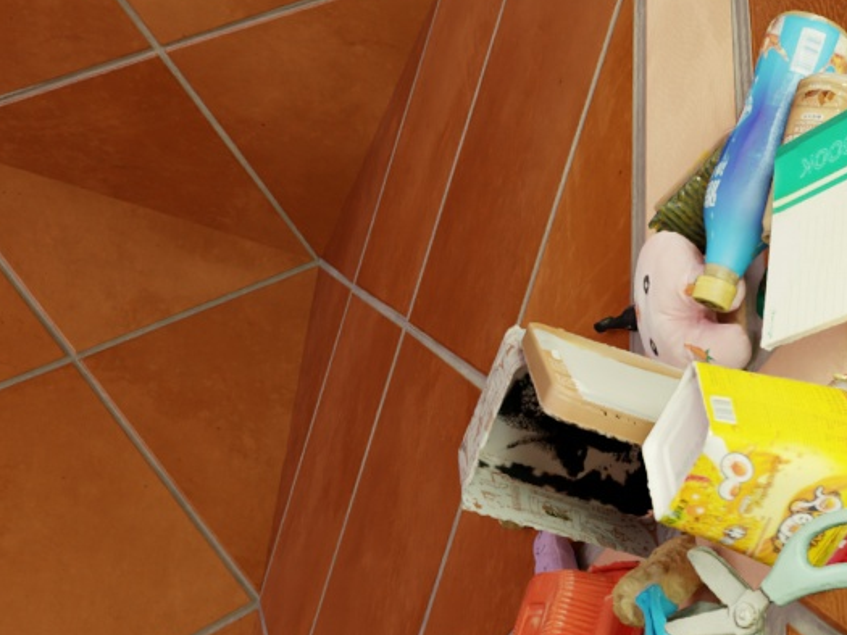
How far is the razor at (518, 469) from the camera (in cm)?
150.2
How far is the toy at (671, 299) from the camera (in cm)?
115.9
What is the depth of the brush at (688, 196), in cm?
117.5
